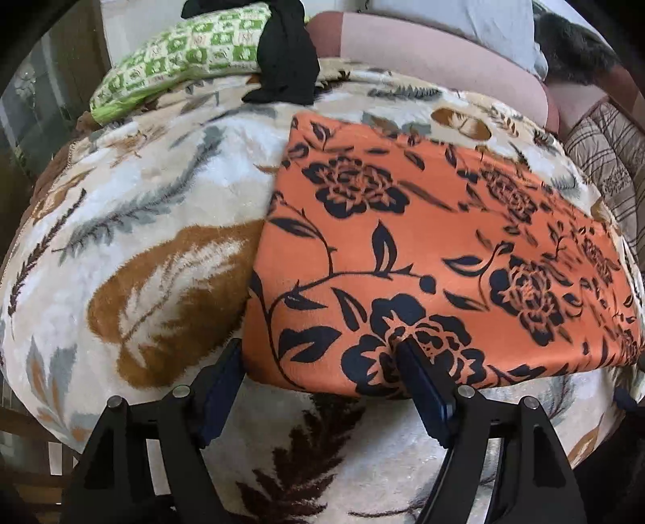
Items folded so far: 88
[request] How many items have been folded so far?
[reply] 88 items
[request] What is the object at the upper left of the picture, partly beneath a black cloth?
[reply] A green and white patterned fabric item
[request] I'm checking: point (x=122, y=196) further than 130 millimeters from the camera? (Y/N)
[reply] Y
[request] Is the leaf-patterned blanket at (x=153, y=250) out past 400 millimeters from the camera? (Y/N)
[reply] N
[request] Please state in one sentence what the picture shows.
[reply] The picture shows a folded orange floral fabric item resting on a cream blanket printed with leaves, with black gripper jaws in the foreground.
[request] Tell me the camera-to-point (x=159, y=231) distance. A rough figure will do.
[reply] 172 millimeters
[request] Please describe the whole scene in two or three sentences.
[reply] A cream blanket with brown and grey leaf prints covers most of the view, and an orange fabric item with dark flowers lies on top of it. Behind them are a green and white patterned fabric item, a black cloth, and pinkish upholstery with a pale grey fabric item on it. Two black gripper jaws extend into view from the bottom.
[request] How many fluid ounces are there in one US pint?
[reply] There are 16 US fluid ounces in one US pint.
